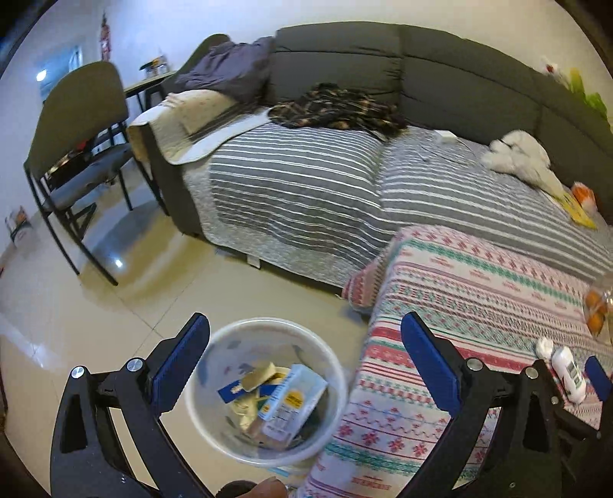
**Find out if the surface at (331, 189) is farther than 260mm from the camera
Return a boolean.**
True

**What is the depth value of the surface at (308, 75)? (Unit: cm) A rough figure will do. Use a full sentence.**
The surface at (308, 75) has a depth from the camera of 73cm.

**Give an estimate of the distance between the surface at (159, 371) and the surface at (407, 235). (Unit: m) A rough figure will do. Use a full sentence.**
The surface at (159, 371) and the surface at (407, 235) sit about 0.39m from each other.

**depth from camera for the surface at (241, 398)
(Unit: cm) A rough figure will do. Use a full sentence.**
In this image, the depth of the surface at (241, 398) is roughly 31cm.

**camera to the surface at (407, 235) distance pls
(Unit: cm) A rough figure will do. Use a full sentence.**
Along the camera's viewing axis, the surface at (407, 235) is 37cm out.

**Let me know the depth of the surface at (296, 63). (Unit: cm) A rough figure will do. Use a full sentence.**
The z-distance from the camera to the surface at (296, 63) is 73cm.

